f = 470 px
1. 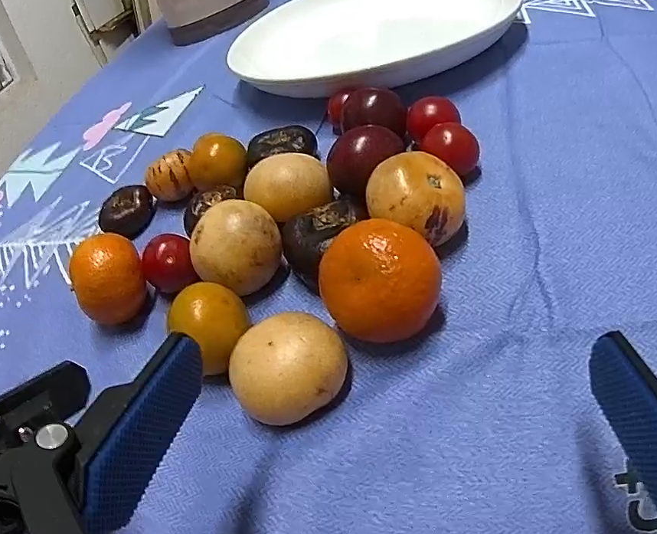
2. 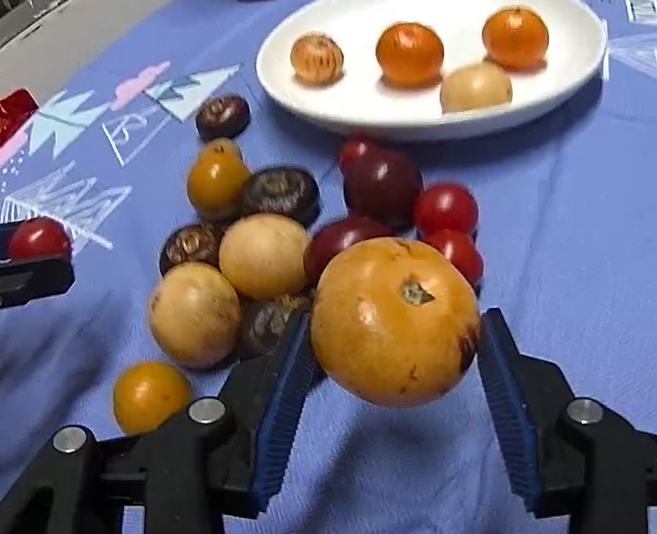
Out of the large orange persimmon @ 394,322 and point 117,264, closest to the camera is the large orange persimmon @ 394,322.
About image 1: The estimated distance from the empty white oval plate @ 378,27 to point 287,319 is 33.6 cm.
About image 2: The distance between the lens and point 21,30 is 109.3 cm.
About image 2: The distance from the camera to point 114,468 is 7.2 cm.
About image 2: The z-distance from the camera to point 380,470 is 16.5 cm.
